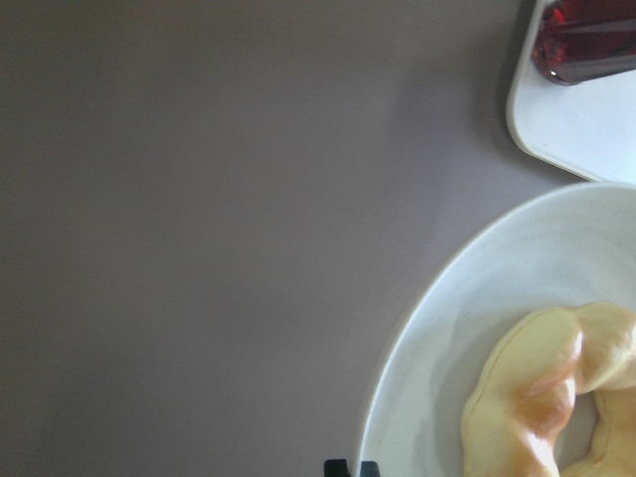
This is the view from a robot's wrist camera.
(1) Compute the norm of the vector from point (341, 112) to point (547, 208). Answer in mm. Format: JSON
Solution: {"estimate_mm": 155}
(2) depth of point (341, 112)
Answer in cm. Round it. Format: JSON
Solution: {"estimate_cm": 29}
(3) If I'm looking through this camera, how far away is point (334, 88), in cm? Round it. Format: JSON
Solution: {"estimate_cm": 28}
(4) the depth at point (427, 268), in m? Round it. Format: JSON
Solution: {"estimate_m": 0.32}
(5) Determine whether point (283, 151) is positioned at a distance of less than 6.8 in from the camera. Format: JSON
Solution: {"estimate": false}
